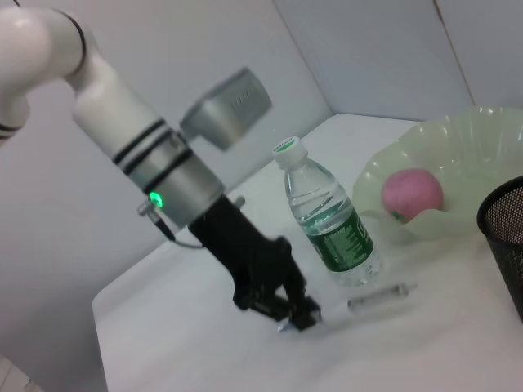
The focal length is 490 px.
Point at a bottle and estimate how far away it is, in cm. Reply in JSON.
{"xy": [327, 217], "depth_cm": 50.8}
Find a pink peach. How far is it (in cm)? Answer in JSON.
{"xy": [412, 193], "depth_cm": 55.0}
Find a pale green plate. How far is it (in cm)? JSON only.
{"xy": [458, 162], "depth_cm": 63.1}
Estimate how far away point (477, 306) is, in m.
0.443
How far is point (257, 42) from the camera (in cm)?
95.1
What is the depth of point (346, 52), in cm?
84.6
